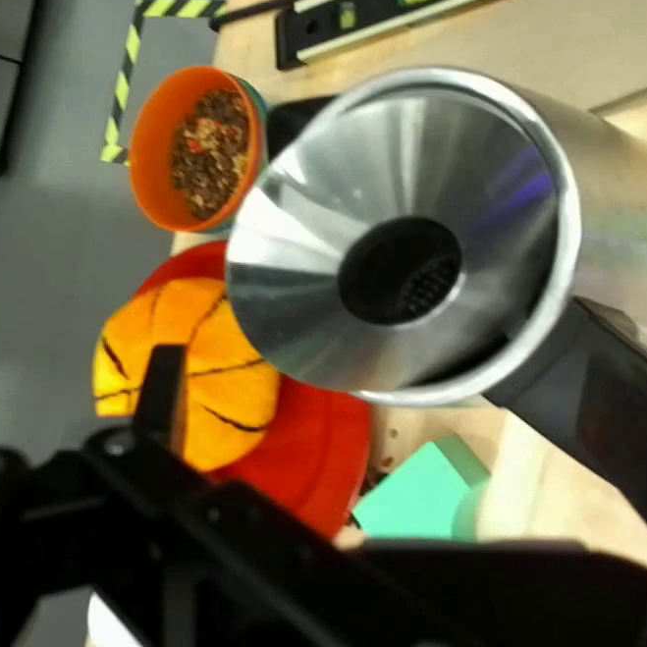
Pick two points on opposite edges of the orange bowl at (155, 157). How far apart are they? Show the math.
True size ≈ 12.3 cm
Edge pixels: (161, 228), (229, 74)
Apparent size = sqrt((229 - 161)^2 + (228 - 74)^2) = 168 px
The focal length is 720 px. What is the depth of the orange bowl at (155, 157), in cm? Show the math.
Depth = focal length * true size / apparent size = 720 * 12.3 / 168 = 52.7 cm
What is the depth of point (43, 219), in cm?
235.9
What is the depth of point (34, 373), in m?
2.353
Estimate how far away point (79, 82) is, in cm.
227.6
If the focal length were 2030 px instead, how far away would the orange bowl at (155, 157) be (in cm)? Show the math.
Depth = focal length * true size / apparent size = 2030 * 12.3 / 168 = 148.6 cm
